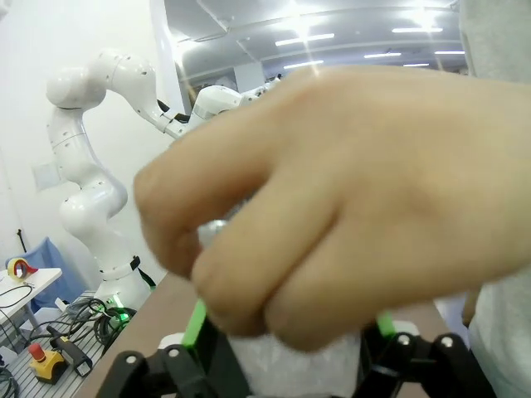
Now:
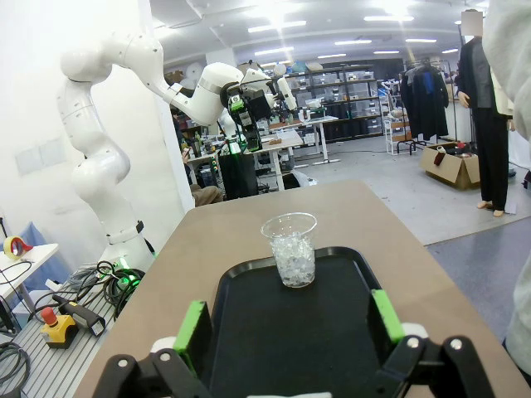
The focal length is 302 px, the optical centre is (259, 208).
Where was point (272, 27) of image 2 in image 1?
[299, 40]
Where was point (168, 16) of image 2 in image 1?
[193, 29]
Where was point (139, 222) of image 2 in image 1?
[135, 258]
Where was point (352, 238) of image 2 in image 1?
hidden
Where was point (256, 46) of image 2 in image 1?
[285, 60]
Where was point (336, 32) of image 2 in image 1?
[365, 45]
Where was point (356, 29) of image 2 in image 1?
[385, 41]
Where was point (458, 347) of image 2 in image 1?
on the gripper
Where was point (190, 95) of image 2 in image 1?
[186, 123]
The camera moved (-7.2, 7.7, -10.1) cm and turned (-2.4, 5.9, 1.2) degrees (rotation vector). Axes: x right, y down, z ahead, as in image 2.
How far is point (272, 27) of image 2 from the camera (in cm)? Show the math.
Same point in image 1: (299, 40)
Lens distortion: too large to triangulate
Depth ≈ 493.5 cm
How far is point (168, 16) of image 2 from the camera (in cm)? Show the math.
Same point in image 1: (193, 29)
Lens distortion: too large to triangulate
Depth ≈ 357.4 cm
